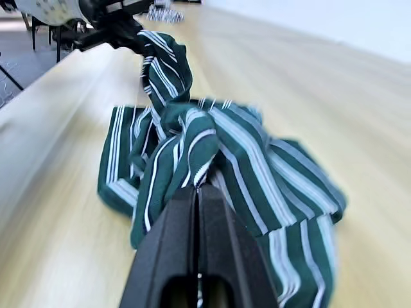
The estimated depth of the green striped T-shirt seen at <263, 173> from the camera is 0.163 m.
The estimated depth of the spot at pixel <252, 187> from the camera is 0.157 m.
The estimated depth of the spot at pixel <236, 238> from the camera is 0.064 m.
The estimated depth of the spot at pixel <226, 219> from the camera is 0.069 m.
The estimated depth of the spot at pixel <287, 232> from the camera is 0.139 m.
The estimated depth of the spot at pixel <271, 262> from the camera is 0.124 m.
